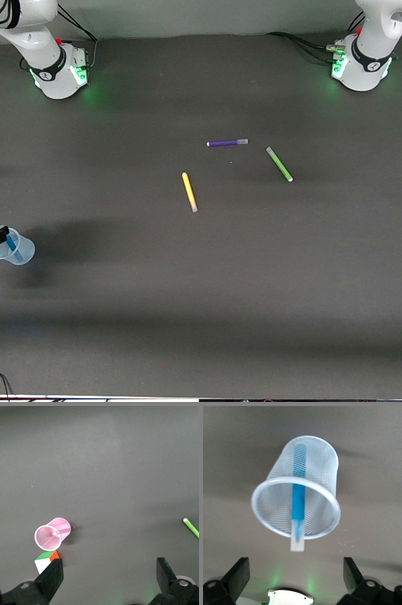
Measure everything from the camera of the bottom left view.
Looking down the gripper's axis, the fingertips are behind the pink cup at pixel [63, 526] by 40.3 cm.
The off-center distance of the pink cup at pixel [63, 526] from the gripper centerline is 19.3 cm left.
